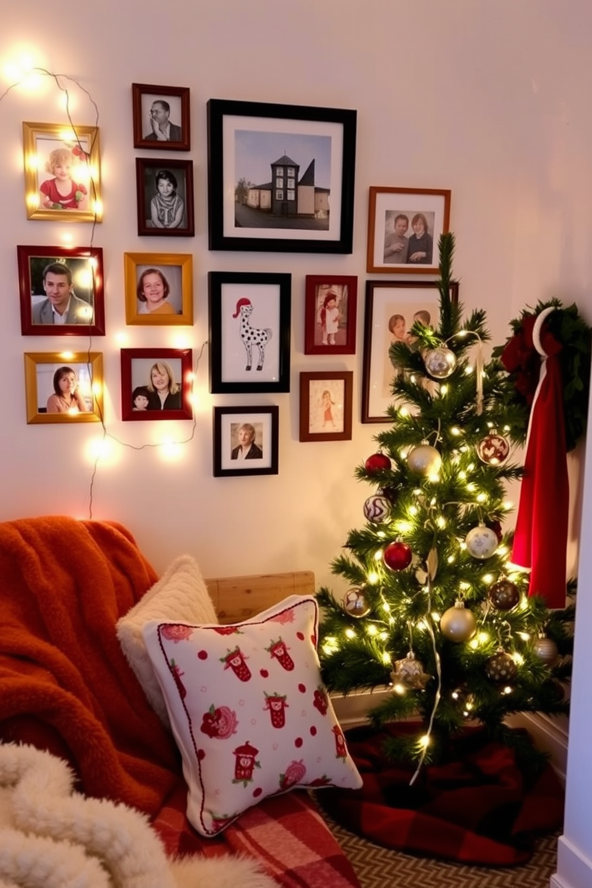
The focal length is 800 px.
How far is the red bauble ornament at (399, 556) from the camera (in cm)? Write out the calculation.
Endpoints: (396, 541), (396, 571)
Actual size ≈ 8.1 cm
Apparent size = 571 − 541 = 30 px
Depth = focal length × actual size ÷ apparent size = 800 × 8.1 ÷ 30 = 216.0 cm
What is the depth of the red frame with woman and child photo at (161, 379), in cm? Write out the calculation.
Endpoints: (157, 347), (157, 420)
Actual size ≈ 21.1 cm
Apparent size = 420 − 347 = 73 px
Depth = focal length × actual size ÷ apparent size = 800 × 21.1 ÷ 73 = 231.2 cm
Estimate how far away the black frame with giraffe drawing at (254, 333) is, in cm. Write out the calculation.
Endpoints: (248, 272), (248, 393)
Actual size ≈ 36.1 cm
Apparent size = 393 − 272 = 121 px
Depth = focal length × actual size ÷ apparent size = 800 × 36.1 ÷ 121 = 238.7 cm
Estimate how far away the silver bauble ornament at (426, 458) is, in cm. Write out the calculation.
Endpoints: (406, 460), (441, 460)
Actual size ≈ 9.0 cm
Apparent size = 441 − 406 = 35 px
Depth = focal length × actual size ÷ apparent size = 800 × 9.0 ÷ 35 = 205.7 cm
